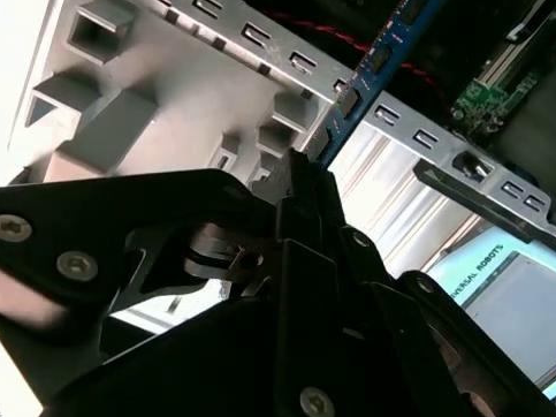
Find the depth of pixel x=84, y=173. (Unit: centimetres) A rough figure will do. Say it as you would aloud. -> twenty-four centimetres
depth of pixel x=294, y=97
(Unit: centimetres) A rough figure will do. Say it as you would aloud. -> thirty-seven centimetres
Check whether pixel x=324, y=158 lies at a greater depth than pixel x=412, y=304. Yes or no? -> yes
What's nearer the camera in this picture, pixel x=267, y=196 or pixel x=294, y=40? -> pixel x=267, y=196
In this picture, how far from the camera is pixel x=71, y=57? (Unit: centimetres) A rough figure will do. Say it as you would aloud. -> thirty-five centimetres
Judging from the image, how far is pixel x=294, y=97 from pixel x=84, y=173? (Unit: centimetres) A rough figure will do. Say it as you would aloud. -> eighteen centimetres
